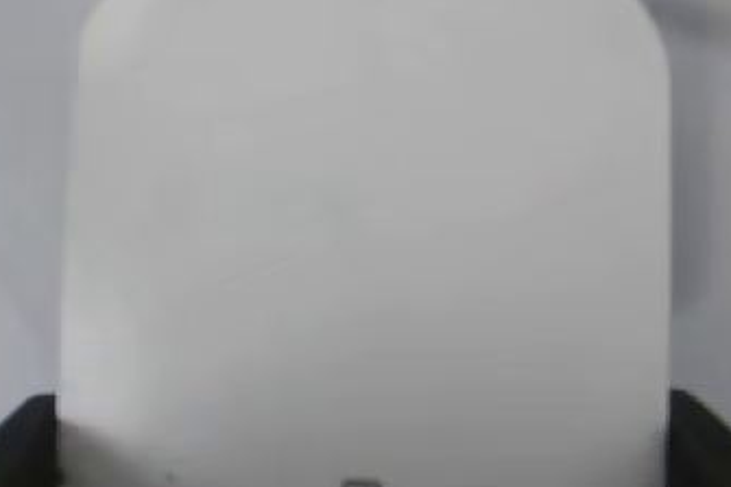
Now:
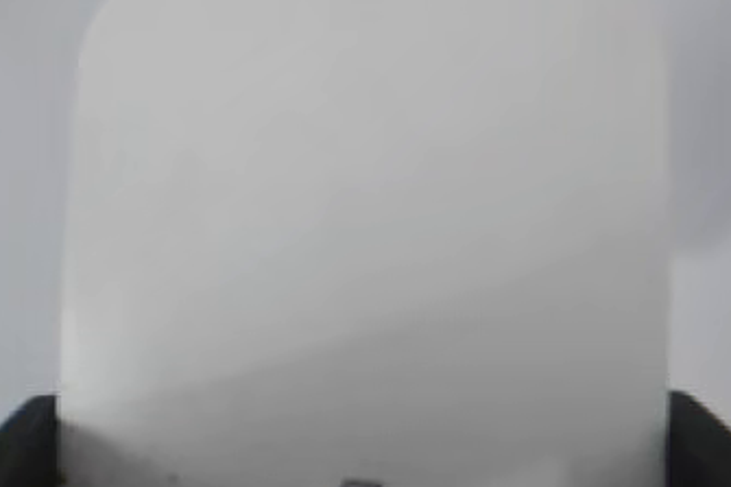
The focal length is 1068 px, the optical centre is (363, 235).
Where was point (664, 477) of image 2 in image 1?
on the gripper
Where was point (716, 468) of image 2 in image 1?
on the gripper
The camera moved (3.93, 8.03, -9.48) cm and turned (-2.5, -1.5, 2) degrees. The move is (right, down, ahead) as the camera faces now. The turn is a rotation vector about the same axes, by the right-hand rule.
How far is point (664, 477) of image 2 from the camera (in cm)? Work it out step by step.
Match in image 1: it moves with the camera, so can't triangulate
Depth by eye ≈ 10.7 cm
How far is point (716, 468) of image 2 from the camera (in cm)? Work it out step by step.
Match in image 1: it moves with the camera, so can't triangulate
Depth by eye ≈ 9.6 cm
